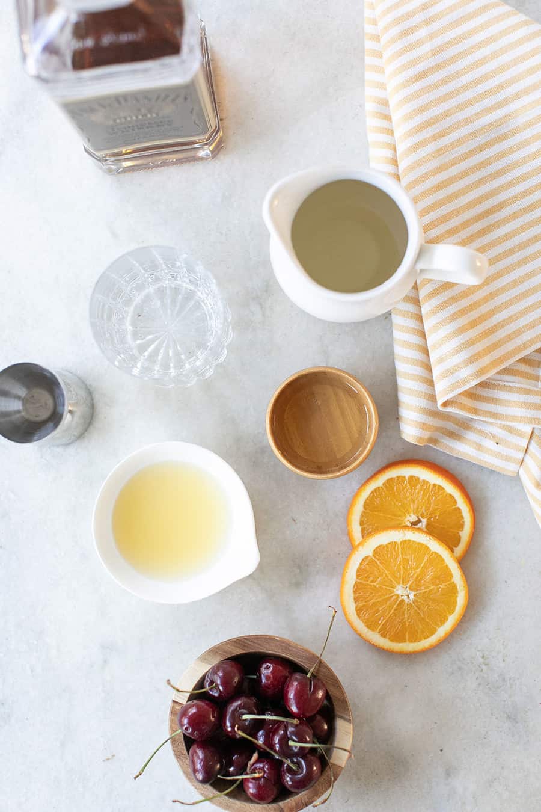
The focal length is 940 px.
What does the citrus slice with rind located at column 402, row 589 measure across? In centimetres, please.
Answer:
8.2 centimeters.
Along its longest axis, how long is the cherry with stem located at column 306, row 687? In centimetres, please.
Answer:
6.5 centimeters.
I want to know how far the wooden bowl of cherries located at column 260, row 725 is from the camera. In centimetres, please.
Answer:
55.0 centimeters.
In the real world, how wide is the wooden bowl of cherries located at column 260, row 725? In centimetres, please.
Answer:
10.8 centimeters.
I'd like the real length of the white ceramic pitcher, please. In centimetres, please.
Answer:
12.2 centimeters.
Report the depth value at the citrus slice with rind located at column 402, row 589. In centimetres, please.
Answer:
60.2 centimeters.
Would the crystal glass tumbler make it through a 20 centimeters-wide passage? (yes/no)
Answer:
Yes.
